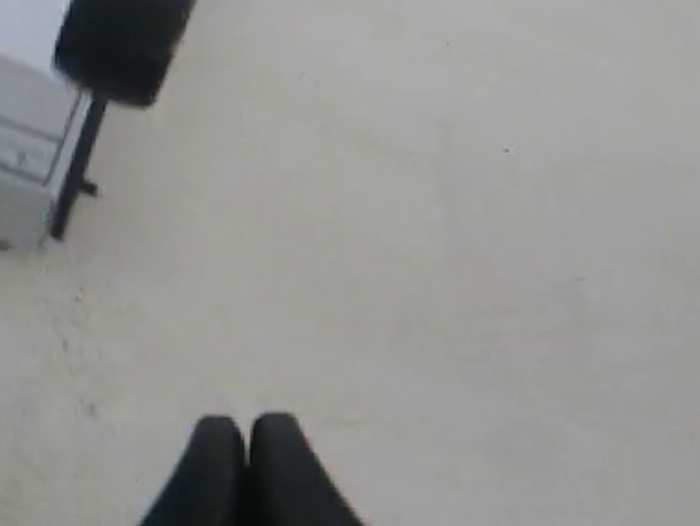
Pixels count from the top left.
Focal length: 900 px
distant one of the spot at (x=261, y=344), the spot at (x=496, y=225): the spot at (x=496, y=225)
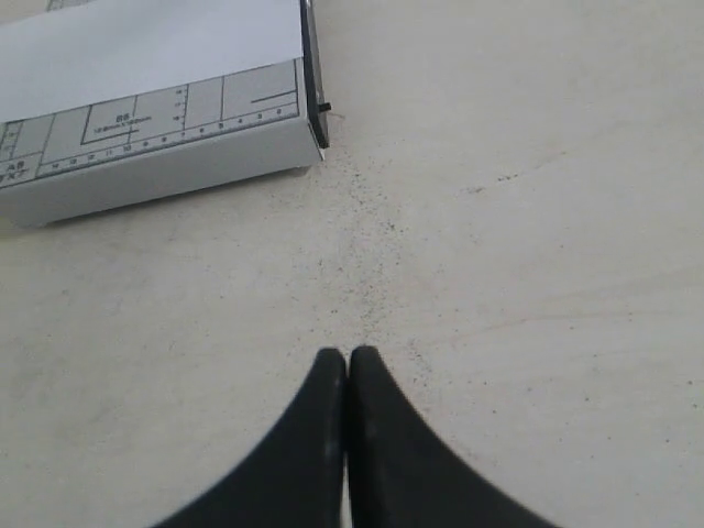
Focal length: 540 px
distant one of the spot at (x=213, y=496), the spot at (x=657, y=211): the spot at (x=657, y=211)
